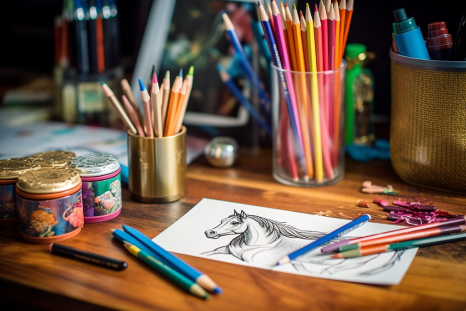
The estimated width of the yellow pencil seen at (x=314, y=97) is 0.7 centimeters.
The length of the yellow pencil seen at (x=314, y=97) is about 17.4 centimeters.
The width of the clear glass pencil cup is 7.1 centimeters.
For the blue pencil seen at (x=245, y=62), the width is 0.9 centimeters.
